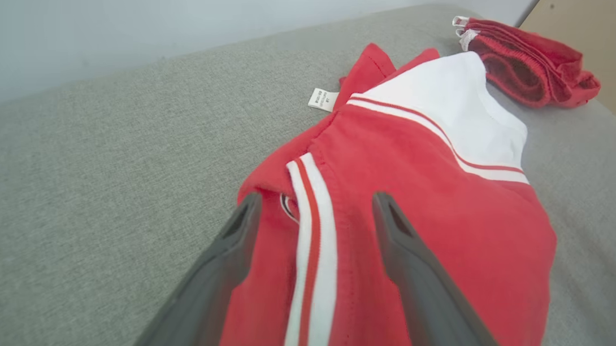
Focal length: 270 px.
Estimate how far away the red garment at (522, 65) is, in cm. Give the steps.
Actual size ≈ 6.7 cm
Opposite edges: (511, 97), (534, 33)
Apparent size = sqrt((534 - 511)^2 + (97 - 33)^2) = 68 px
Depth = focal length * actual size / apparent size = 270 * 6.7 / 68 = 26.6 cm
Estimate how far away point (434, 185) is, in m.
0.154
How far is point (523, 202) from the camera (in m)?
0.164
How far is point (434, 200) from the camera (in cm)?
14.7
